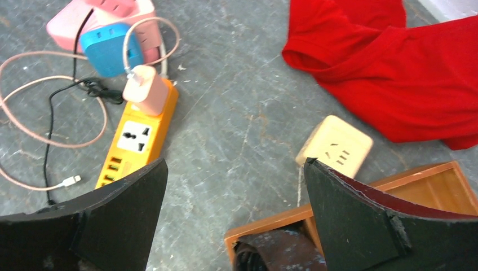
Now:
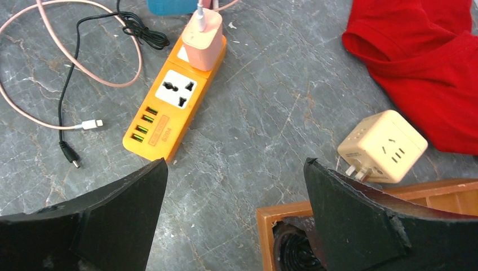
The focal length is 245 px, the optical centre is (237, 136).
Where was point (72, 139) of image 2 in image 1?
[59, 196]
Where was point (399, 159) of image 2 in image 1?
[345, 161]
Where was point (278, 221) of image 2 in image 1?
[237, 241]
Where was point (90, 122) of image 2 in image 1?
[69, 179]
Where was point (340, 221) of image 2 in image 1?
on the gripper
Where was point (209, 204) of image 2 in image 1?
[184, 234]
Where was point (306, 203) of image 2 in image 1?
[272, 217]
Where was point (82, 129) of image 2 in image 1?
[64, 186]
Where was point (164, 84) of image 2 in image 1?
[124, 134]
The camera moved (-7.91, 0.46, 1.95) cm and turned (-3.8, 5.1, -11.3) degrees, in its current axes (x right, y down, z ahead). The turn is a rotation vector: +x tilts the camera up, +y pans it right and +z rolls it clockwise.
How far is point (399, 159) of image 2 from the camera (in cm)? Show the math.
Same point in image 1: (345, 161)
Lens distortion: small
Without the rotation = (345, 161) rotated by (3.8, -5.1, 11.3) degrees = (314, 162)
Shift in x = 314 - 399 = -85 px
Pixels from centre = 314 - 237 = 77 px
Depth = (focal length * move right - pixels from centre * move ahead) / shift = (245 * (-7.91) - 77 * 1.95) / (-85) = (-1937.95 - 150.15) / (-85) = -2088.1 / (-85) = 24.6 cm
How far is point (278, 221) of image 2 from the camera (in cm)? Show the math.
Same point in image 1: (237, 241)
Lens distortion: small
Without the rotation = (237, 241) rotated by (3.8, -5.1, 11.3) degrees = (197, 219)
Shift in x = 197 - 278 = -81 px
Pixels from centre = 197 - 237 = -40 px
Depth = (focal length * move right - pixels from centre * move ahead) / shift = (245 * (-7.91) - (-40) * 1.95) / (-81) = (-1937.95 - (-78)) / (-81) = -1859.95 / (-81) = 23.0 cm
